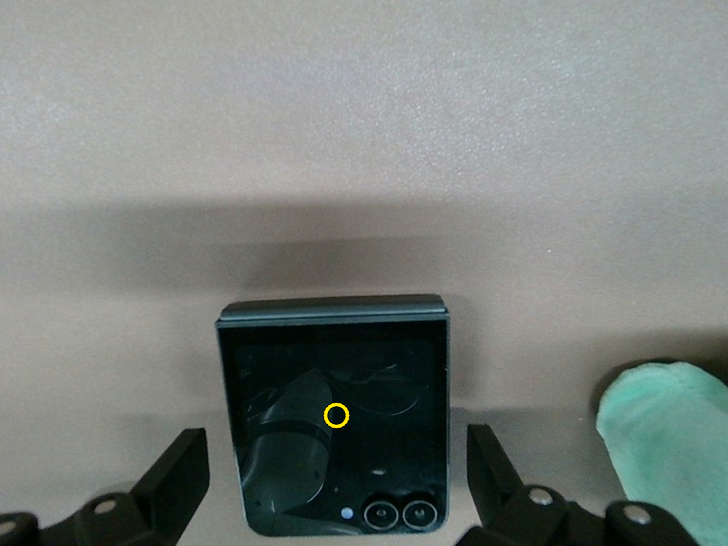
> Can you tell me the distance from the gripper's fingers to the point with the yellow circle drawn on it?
approx. 3.5 cm
